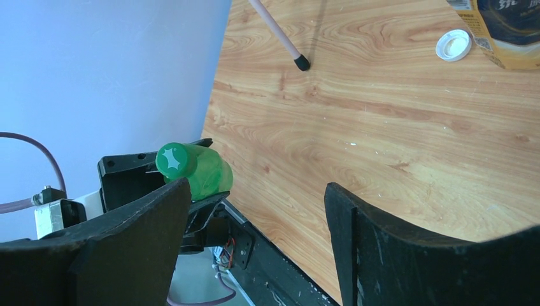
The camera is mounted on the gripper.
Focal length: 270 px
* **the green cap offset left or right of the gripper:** 7.0 cm to the left
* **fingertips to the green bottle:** 10.0 cm
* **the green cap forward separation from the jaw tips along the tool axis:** 5.7 cm
